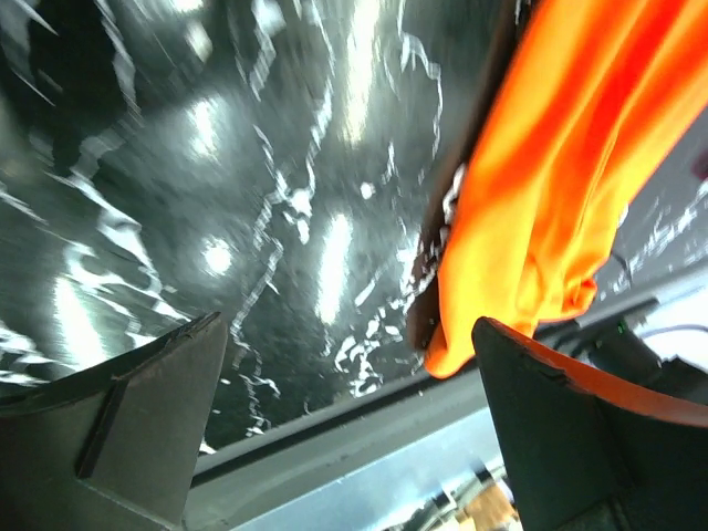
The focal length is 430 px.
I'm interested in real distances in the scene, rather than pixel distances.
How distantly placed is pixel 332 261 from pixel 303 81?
0.091 meters

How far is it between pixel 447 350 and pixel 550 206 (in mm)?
113

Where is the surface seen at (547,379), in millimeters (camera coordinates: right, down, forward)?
(42, 24, 93)

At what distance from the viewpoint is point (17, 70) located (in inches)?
4.14

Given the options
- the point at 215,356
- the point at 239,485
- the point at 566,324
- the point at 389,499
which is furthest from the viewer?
the point at 389,499

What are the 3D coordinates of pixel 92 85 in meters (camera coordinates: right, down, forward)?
(-0.071, -0.049, 0.114)

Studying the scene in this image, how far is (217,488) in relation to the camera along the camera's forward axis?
327mm

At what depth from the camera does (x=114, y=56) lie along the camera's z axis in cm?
11.2

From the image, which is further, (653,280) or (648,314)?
(648,314)

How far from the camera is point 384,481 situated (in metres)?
0.552

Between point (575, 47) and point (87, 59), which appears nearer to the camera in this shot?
point (87, 59)

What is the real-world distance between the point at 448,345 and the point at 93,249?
0.214 meters

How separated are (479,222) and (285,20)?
0.442ft

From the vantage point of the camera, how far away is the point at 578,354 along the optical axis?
52.3 centimetres

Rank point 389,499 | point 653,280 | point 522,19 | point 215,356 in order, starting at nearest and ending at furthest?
point 215,356
point 522,19
point 653,280
point 389,499

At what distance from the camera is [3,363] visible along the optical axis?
161 mm

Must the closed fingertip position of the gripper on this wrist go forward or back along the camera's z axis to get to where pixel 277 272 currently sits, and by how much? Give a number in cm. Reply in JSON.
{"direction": "forward", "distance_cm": 4.9}

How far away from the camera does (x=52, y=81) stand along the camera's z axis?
110mm

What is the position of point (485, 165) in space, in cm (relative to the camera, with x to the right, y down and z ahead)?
(6.0, -4.8, 20.0)

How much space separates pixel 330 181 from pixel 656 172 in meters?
0.274

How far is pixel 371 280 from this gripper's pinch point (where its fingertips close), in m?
0.090

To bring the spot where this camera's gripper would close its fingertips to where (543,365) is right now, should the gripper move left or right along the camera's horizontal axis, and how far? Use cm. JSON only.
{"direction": "right", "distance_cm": 4.5}

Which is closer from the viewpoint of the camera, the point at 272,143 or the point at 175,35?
the point at 175,35

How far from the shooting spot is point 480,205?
213mm

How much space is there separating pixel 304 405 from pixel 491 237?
17.4 centimetres

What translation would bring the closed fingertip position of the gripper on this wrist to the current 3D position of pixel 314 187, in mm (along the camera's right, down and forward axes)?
(-15, -53, 26)

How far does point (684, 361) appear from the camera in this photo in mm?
485
